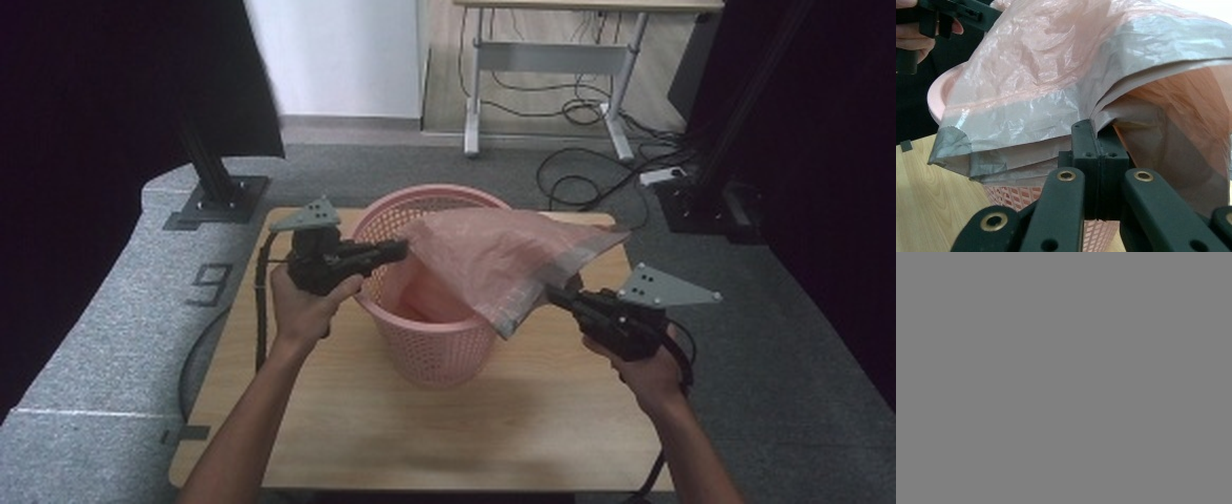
[INFO] the surface at (901, 29) z-depth: 247 mm.
[INFO] the surface at (984, 79) depth estimate: 147 mm.
[INFO] which farther the surface at (943, 48) vs the surface at (994, 41): The surface at (943, 48).
[INFO] camera-to-surface at (1155, 136) distance: 108 mm.
